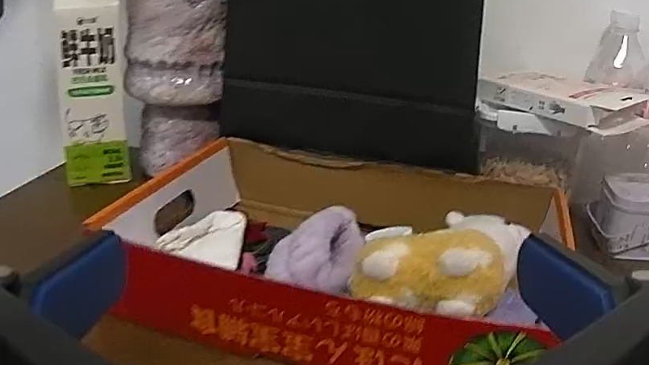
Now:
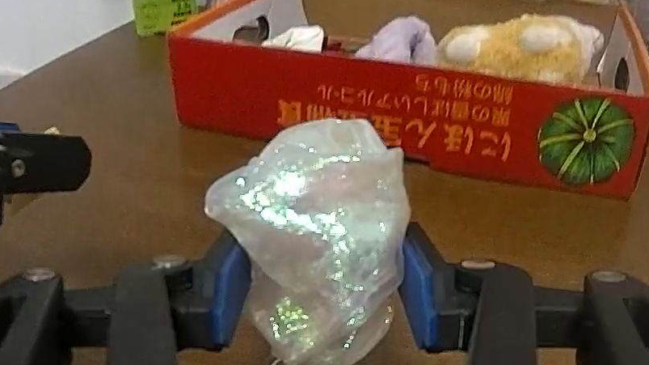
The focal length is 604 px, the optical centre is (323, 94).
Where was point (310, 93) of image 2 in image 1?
[222, 304]
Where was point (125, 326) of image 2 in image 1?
on the gripper
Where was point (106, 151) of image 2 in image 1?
hidden
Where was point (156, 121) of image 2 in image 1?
hidden
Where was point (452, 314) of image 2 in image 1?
on the gripper
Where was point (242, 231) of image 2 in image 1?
out of view
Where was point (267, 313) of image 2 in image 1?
out of view
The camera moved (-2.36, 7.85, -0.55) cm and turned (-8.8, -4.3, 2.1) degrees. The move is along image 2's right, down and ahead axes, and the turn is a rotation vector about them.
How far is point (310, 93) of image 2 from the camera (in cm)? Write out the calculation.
In image 1: (222, 304)
Lens distortion: too large to triangulate
Depth ≈ 39.1 cm
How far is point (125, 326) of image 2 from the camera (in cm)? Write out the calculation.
In image 1: it moves with the camera, so can't triangulate
Depth ≈ 7.4 cm
